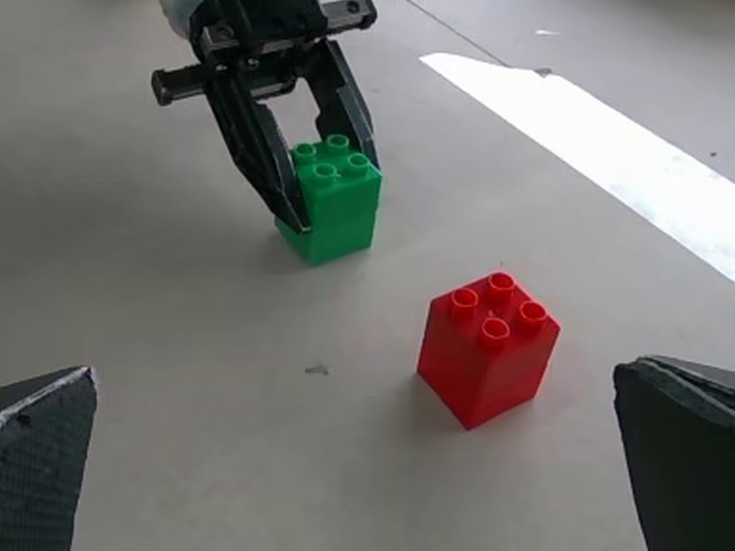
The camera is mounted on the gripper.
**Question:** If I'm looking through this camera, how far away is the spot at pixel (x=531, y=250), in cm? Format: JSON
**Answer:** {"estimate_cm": 32}

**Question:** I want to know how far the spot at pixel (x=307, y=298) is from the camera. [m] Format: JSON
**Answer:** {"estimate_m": 0.29}

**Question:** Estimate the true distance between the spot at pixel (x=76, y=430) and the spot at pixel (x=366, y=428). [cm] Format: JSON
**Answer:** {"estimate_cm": 16}

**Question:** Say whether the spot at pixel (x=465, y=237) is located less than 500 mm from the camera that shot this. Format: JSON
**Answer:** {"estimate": true}

